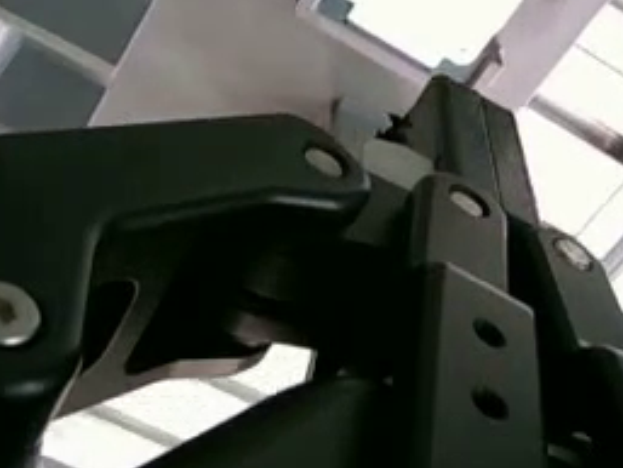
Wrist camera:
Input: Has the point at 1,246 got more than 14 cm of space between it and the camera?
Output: no
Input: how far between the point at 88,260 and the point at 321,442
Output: approximately 2.5 cm
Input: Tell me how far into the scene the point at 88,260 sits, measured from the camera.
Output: approximately 8.4 cm
